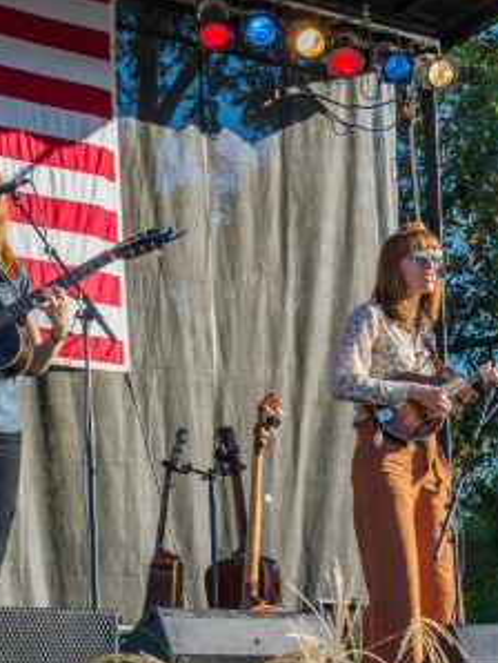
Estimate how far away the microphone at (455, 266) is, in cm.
487.7
